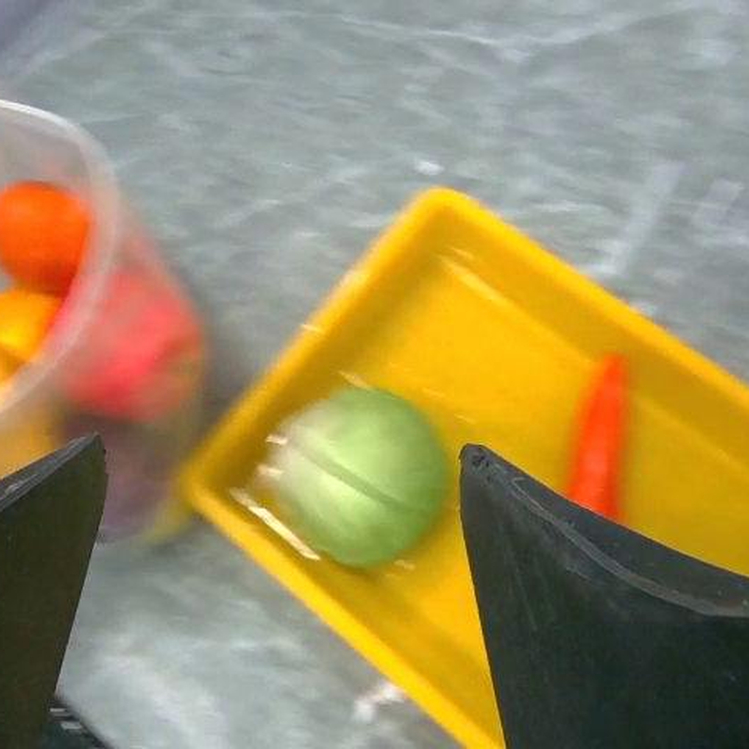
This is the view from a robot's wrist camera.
The approach-axis offset between the TCP and the yellow tray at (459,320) is 9.4 inches.
To line up with the carrot, the gripper must shift right.
Seen from the wrist camera, the yellow tray is offset from the fingertips by 4.3 inches to the right.
Moving straight along its axis, the tool tip reaches the level of the carrot after 5.2 inches.
